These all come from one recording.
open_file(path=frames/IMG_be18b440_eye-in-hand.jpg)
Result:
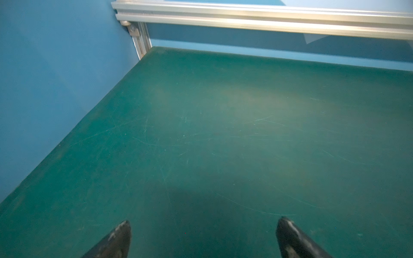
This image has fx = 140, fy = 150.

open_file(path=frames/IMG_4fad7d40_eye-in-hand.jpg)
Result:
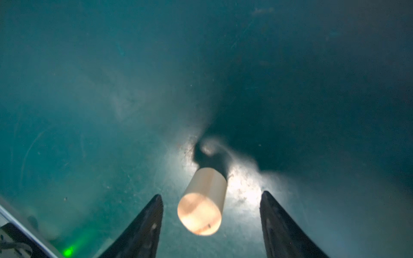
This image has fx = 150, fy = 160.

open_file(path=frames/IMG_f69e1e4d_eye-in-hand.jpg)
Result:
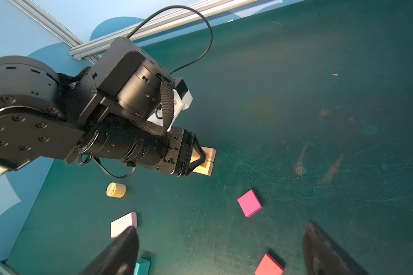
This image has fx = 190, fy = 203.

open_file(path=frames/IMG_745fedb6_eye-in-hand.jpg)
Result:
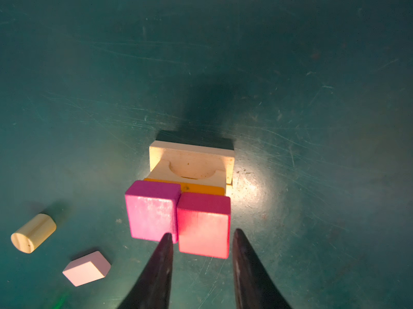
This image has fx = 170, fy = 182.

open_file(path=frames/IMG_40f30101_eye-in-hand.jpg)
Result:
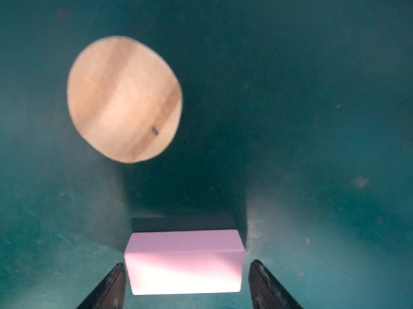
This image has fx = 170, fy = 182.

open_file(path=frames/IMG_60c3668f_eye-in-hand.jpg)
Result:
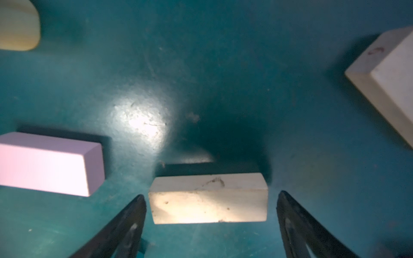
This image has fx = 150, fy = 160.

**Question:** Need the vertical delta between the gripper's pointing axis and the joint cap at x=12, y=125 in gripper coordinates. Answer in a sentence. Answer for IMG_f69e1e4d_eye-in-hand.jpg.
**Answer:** From the hand camera's perspective, the joint cap at x=12, y=125 is offset from the gripper centerline by 2.6 cm up.

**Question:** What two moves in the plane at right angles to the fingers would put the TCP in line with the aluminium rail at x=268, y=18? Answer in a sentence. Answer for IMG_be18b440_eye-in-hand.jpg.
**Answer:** The sideways and vertical offset from the gripper's axis to the aluminium rail at x=268, y=18 is 12.1 cm right and 15.6 cm up.

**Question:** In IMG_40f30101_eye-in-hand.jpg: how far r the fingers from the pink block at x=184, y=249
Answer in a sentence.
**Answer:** The straight-line distance between the gripper tips and the pink block at x=184, y=249 is 1.7 cm.

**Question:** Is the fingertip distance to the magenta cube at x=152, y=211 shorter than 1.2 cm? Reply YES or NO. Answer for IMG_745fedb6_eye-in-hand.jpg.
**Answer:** NO.

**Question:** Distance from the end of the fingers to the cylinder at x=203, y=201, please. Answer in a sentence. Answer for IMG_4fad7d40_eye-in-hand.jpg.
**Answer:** The straight-line distance between the gripper tips and the cylinder at x=203, y=201 is 0.8 cm.

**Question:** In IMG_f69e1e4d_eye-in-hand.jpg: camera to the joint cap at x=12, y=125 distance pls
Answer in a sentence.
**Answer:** The joint cap at x=12, y=125 appears at a camera distance of 14.1 cm.

